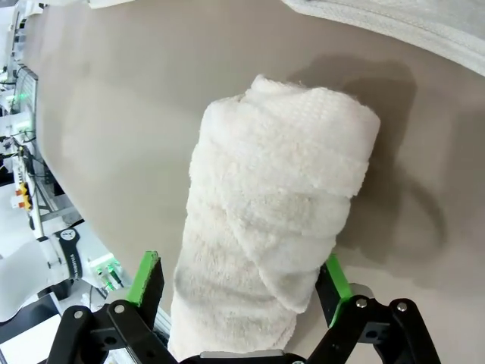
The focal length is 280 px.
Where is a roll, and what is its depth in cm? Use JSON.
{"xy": [272, 228], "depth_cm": 10.2}
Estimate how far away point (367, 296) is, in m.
0.099
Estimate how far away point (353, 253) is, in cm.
14.9
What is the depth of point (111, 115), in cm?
27.8
